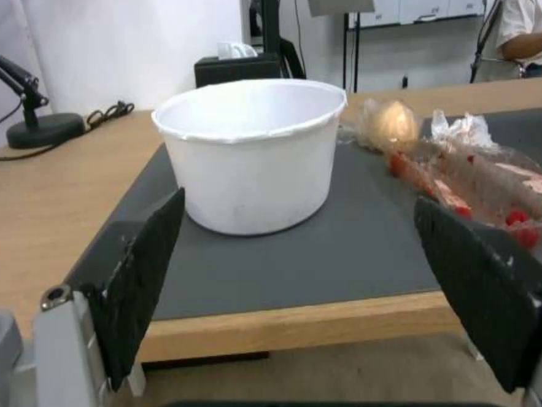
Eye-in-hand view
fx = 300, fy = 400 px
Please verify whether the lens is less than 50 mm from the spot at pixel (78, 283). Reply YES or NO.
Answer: NO
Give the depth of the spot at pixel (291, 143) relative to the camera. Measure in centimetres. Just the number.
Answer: 29
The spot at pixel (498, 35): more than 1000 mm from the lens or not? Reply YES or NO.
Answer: YES
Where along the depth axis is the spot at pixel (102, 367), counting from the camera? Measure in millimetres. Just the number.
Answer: 77
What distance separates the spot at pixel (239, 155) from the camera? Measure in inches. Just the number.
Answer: 11
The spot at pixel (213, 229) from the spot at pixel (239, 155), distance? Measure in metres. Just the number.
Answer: 0.08
